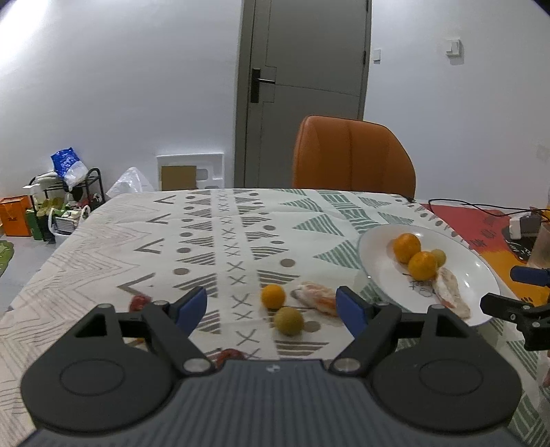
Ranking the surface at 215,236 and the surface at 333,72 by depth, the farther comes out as the surface at 333,72.
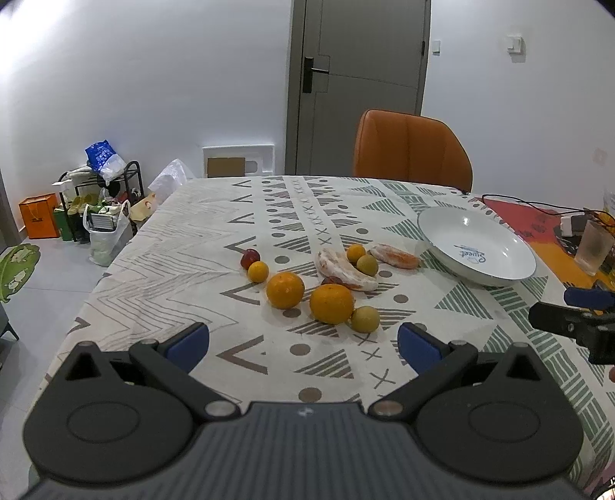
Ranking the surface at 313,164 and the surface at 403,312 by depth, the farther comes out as the surface at 313,164.
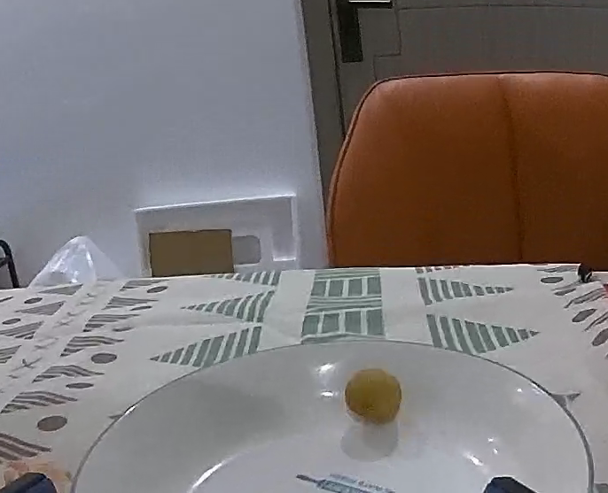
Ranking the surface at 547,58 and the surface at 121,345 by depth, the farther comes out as the surface at 547,58.
